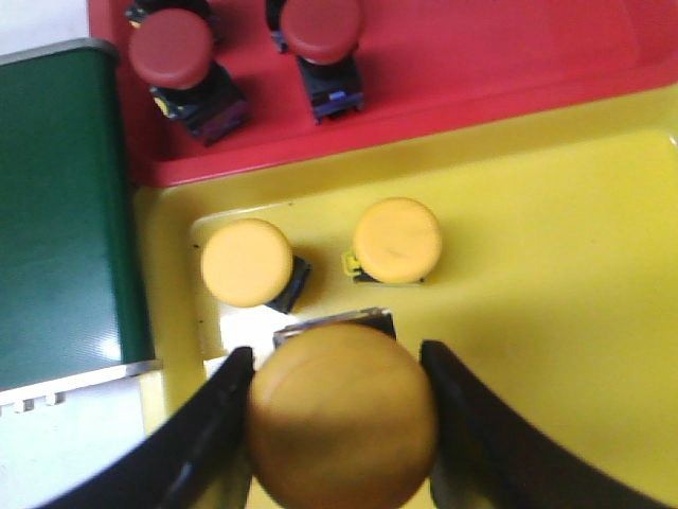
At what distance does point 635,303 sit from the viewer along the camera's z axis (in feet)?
0.93

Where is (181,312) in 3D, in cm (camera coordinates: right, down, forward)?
(-8.1, 3.7, 27.6)

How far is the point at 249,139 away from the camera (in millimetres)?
304

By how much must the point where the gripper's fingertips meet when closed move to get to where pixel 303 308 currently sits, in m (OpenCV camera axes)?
(-0.021, 0.004, 0.172)

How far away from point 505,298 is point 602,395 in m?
0.07

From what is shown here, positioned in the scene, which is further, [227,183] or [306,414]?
[227,183]

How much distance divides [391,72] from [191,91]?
12.2 centimetres

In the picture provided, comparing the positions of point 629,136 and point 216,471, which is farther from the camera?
point 629,136

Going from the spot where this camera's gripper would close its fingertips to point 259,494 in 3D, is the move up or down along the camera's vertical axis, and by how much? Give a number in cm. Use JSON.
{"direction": "down", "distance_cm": 9.7}

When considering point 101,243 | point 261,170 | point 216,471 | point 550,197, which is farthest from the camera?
point 550,197

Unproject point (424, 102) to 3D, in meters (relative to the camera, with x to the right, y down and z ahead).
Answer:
(0.052, -0.082, 0.307)

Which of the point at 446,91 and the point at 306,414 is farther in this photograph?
the point at 446,91

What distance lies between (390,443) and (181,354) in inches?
7.96

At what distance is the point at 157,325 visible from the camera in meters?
0.25

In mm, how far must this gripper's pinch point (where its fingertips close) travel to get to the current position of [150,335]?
144

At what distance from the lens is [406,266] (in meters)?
0.22

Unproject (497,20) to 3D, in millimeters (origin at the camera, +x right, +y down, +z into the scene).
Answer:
(97, -133, 317)

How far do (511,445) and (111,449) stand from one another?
26.6 centimetres

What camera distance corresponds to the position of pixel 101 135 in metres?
0.24

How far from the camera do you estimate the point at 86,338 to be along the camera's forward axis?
0.22 m

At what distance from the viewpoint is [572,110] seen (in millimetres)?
277

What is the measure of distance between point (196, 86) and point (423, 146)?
0.12 metres

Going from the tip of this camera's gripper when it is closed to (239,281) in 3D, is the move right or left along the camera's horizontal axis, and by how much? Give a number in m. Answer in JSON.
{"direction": "left", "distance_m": 0.043}

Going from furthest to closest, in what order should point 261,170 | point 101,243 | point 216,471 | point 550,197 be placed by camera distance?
1. point 550,197
2. point 261,170
3. point 101,243
4. point 216,471

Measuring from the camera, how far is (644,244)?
29.0 cm

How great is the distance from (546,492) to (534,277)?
0.790ft

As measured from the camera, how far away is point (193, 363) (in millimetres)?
277
